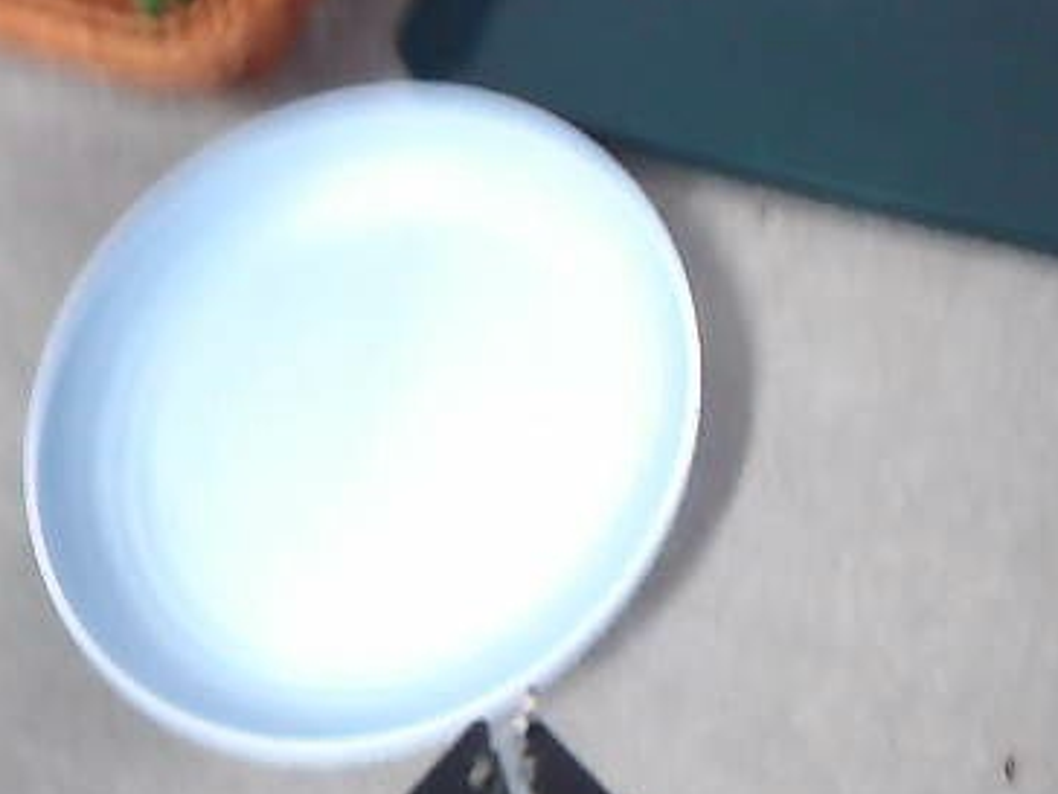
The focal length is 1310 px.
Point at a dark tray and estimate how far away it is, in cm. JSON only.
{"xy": [949, 13], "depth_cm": 37.4}
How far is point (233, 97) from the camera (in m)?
0.438
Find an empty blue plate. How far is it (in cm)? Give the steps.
Position in the image: (370, 405)
Endpoints: (50, 592), (676, 253)
Apparent span = sqrt((676 - 50)^2 + (592 - 253)^2) = 712 px
Actual span: about 19.8 cm
Distance = focal length * actual span / apparent span = 1310 * 19.8 / 712 = 36.4 cm
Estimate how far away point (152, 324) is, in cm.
40.5
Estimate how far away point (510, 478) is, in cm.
36.9
